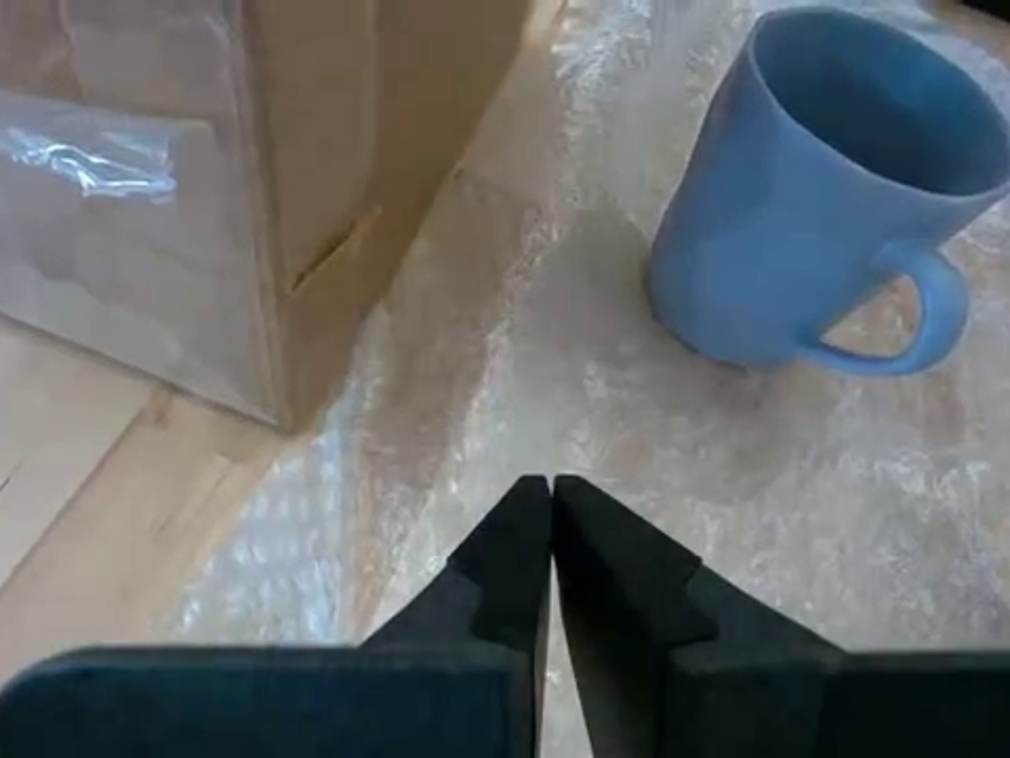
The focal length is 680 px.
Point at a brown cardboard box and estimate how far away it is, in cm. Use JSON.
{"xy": [150, 169], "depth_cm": 14.2}
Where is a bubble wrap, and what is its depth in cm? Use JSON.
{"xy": [832, 481], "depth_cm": 24.7}
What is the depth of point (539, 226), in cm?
28.4
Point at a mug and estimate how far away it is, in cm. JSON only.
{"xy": [865, 209], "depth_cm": 18.6}
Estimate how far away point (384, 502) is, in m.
0.211
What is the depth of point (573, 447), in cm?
23.4
